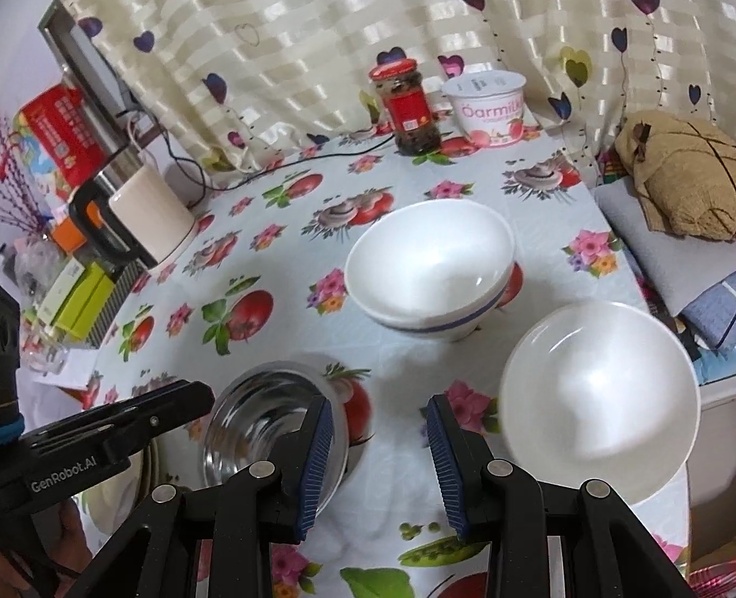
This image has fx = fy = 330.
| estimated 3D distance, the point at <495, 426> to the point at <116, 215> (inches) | 24.5 |
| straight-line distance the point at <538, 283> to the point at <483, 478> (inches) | 8.2 |
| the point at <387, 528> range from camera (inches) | 6.8 |
